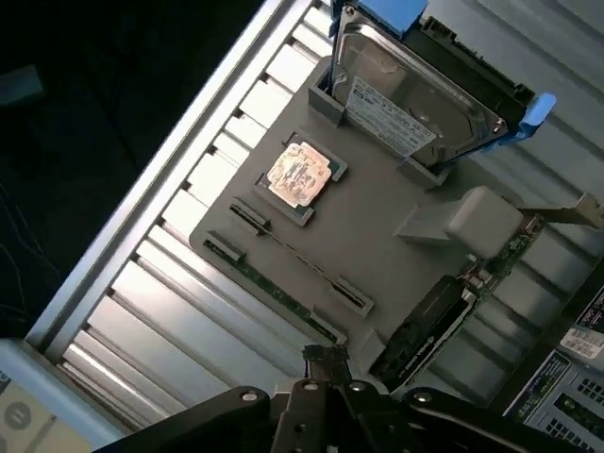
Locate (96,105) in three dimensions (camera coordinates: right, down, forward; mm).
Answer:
(-632, -390, 1140)

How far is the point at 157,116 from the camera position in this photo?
44.13 inches

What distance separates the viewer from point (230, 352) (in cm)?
33.3

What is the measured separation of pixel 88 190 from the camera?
1151mm

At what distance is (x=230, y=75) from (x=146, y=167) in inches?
4.42

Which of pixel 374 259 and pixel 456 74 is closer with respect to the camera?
pixel 456 74

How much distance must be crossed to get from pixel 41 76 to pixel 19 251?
56.2 centimetres

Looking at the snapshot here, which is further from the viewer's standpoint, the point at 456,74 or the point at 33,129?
the point at 33,129

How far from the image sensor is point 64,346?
1.107 ft

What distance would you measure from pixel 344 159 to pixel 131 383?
0.280m

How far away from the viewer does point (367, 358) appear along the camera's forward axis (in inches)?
11.66

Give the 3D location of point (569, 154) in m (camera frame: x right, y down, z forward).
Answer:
(0.235, -0.067, 0.321)

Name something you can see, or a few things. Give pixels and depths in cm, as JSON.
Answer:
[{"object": "ram", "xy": [302, 259], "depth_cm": 30.0}, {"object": "card", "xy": [435, 320], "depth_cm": 25.1}, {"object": "tray", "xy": [377, 235], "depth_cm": 32.0}, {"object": "hard drive", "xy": [406, 104], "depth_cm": 21.2}, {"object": "processor chip", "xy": [300, 174], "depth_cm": 30.8}]

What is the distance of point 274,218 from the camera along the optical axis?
1.056 ft

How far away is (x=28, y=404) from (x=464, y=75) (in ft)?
1.308

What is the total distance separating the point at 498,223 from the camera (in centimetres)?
18.3

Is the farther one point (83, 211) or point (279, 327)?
point (83, 211)

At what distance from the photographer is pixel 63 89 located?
1.150 metres
